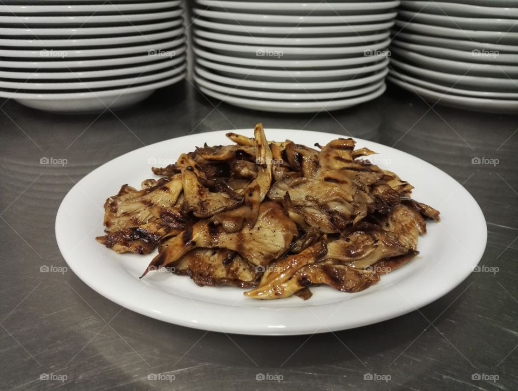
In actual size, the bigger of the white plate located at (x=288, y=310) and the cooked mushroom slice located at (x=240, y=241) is the white plate.
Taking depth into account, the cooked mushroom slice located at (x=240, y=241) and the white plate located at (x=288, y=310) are 6.7 cm apart.
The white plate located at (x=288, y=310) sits 41.9 cm from the camera.
